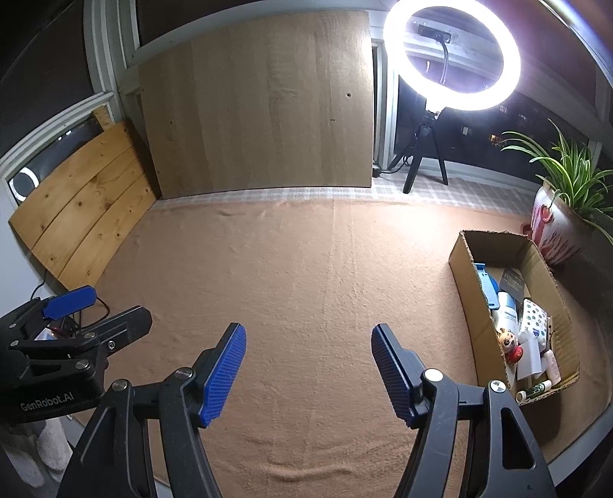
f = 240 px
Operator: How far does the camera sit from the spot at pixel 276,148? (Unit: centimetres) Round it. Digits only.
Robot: 46
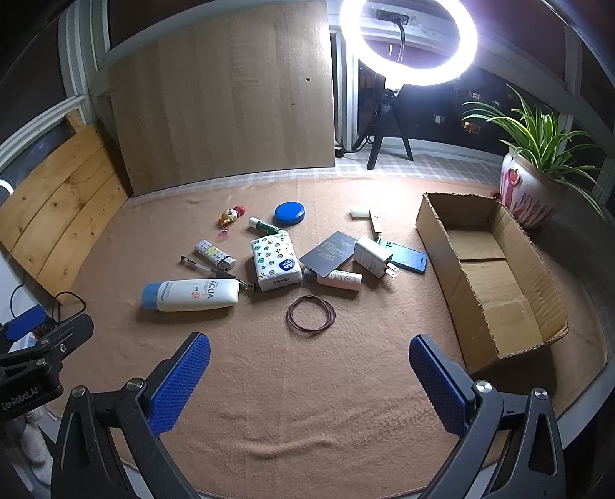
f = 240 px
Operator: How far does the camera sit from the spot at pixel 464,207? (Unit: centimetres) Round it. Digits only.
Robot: 32
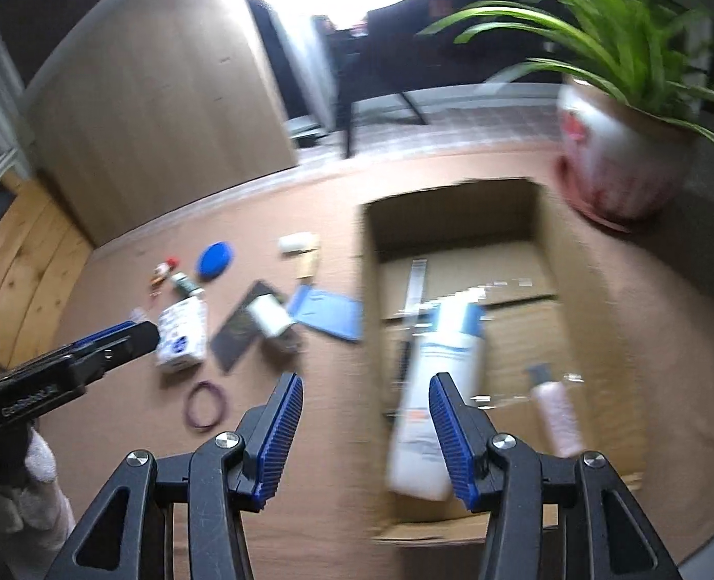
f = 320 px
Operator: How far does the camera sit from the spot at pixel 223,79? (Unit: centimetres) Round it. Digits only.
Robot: 35
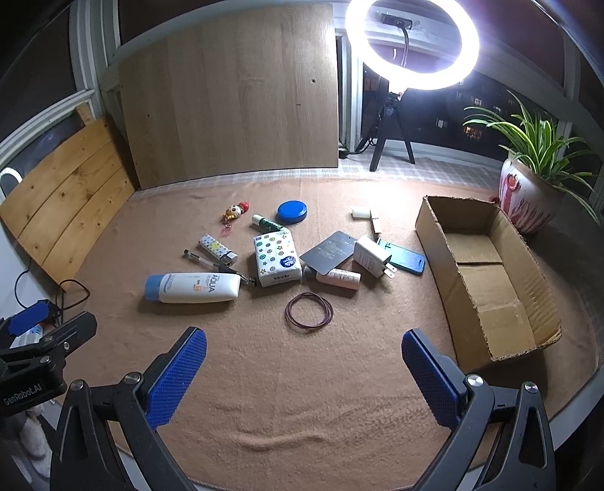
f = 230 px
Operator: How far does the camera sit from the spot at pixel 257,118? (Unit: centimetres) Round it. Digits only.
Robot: 43
